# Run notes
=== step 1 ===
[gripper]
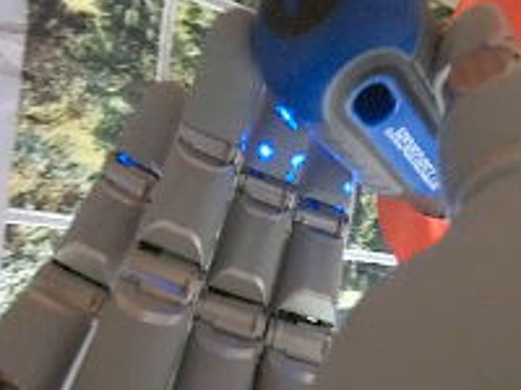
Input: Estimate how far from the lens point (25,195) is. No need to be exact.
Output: 49 cm
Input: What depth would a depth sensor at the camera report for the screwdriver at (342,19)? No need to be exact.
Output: 11 cm
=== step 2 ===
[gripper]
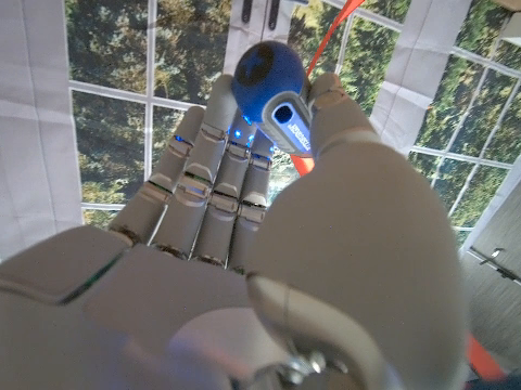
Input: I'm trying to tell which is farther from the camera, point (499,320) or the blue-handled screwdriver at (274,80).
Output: point (499,320)
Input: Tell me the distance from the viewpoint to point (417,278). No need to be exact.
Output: 5 cm
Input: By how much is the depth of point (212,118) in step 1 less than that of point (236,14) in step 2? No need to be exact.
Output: 26 cm
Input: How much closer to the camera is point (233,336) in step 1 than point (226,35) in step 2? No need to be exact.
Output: 28 cm
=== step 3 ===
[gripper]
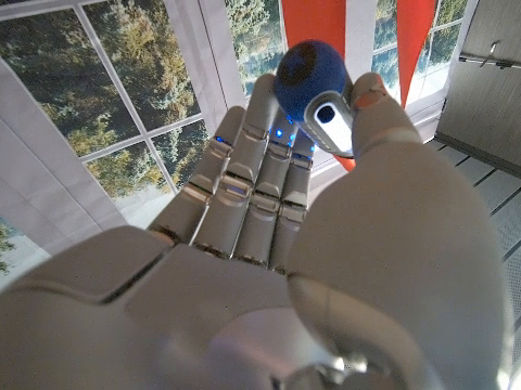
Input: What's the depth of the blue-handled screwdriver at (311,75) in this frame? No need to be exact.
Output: 10 cm
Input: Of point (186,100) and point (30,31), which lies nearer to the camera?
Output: point (30,31)
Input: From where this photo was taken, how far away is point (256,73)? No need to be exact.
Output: 54 cm
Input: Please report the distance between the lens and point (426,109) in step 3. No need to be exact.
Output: 88 cm
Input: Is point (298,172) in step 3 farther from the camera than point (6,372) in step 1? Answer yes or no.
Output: yes
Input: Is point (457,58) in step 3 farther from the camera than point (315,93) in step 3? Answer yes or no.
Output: yes
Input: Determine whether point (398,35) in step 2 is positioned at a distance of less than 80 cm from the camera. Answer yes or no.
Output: yes
